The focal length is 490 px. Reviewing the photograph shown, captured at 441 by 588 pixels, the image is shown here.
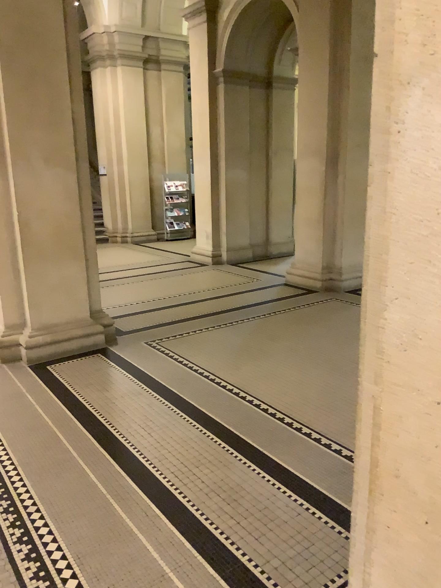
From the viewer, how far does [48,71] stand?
4.02 m

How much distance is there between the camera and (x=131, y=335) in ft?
15.9

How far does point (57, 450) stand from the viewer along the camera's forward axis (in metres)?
2.88

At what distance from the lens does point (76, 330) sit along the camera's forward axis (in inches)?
178

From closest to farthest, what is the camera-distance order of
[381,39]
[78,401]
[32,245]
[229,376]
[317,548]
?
1. [381,39]
2. [317,548]
3. [78,401]
4. [229,376]
5. [32,245]

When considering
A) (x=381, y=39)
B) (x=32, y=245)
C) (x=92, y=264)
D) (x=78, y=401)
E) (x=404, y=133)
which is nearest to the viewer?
(x=404, y=133)

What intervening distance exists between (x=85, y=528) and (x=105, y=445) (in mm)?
692

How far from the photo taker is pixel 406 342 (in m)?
1.00

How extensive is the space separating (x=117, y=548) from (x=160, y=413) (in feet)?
4.04

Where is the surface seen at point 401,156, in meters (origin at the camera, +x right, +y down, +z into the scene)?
(0.35, -0.26, 0.95)

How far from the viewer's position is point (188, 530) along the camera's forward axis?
7.27 feet

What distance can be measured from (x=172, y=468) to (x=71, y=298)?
231 cm

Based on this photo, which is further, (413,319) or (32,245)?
(32,245)

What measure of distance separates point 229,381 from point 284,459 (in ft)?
3.67

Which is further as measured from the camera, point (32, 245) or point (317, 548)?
point (32, 245)

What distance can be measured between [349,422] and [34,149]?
3.24 meters

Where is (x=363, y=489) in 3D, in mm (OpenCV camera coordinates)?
(347, 488, 1180)

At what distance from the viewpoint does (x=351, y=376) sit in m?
3.86

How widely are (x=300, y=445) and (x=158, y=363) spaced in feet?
5.54

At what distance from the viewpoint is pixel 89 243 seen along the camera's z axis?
4.64 metres

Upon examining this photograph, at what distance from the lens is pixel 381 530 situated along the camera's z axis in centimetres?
114

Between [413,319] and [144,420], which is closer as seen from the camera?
[413,319]

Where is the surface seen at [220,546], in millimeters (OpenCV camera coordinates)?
(4, 1123, 2115)
